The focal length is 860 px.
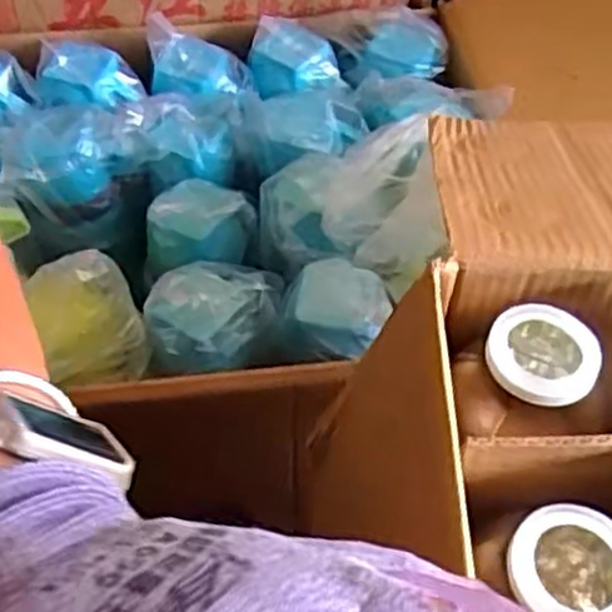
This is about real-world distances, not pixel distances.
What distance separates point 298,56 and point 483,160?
13.49 inches

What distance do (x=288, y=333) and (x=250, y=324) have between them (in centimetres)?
3.1

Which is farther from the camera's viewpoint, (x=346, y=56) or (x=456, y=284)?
(x=346, y=56)

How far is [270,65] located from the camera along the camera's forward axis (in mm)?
844

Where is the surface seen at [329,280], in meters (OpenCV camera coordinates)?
(0.018, -0.021, 0.677)

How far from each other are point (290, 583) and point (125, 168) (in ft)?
2.063

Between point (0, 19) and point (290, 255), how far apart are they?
42.6 cm

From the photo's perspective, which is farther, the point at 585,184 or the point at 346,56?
the point at 346,56

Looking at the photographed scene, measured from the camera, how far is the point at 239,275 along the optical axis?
0.705m

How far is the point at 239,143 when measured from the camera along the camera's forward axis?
31.86 inches

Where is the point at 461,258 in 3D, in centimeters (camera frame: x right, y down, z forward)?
(8.4, -2.7, 47.3)

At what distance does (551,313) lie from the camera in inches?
17.98

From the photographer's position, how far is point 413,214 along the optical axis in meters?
0.694

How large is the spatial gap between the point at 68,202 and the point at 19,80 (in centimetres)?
14.7

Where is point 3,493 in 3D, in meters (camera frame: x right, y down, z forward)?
(-0.081, 0.049, 0.231)

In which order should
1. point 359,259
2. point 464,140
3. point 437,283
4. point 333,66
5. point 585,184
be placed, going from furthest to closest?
point 333,66 → point 359,259 → point 464,140 → point 585,184 → point 437,283

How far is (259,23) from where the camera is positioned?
0.877 m

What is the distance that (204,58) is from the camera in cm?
85.0

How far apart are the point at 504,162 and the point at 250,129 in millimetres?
310

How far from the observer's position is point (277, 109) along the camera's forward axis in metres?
0.812

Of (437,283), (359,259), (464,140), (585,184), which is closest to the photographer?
(437,283)

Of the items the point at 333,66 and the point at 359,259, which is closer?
the point at 359,259

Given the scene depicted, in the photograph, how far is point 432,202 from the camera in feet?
2.256
